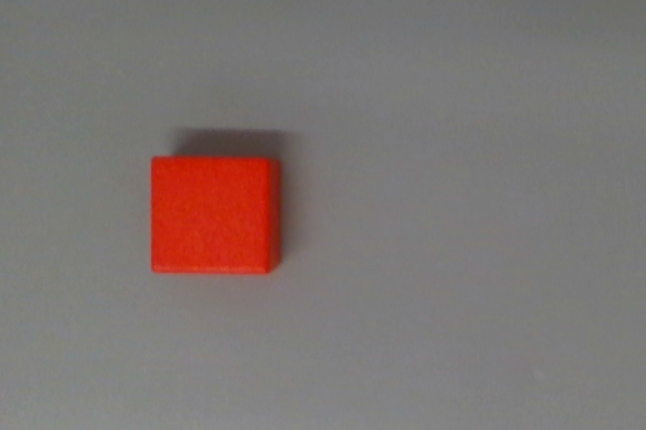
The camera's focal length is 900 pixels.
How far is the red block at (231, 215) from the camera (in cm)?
32.9
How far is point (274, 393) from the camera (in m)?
0.364
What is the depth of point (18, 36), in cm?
36.3
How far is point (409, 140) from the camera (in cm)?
35.9
